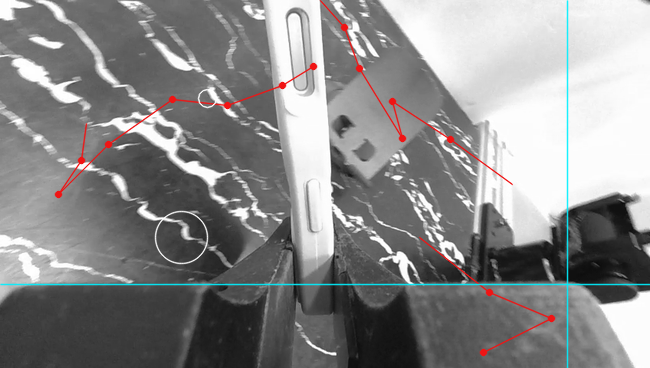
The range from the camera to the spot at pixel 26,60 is 158 millimetres.
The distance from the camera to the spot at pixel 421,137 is 400 millimetres.
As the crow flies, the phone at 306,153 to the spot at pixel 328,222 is 23 millimetres.
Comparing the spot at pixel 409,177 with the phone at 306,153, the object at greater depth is the spot at pixel 409,177.
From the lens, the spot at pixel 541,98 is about 519 millimetres away.
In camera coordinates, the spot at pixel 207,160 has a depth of 203 millimetres.
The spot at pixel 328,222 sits 98 millimetres from the camera.
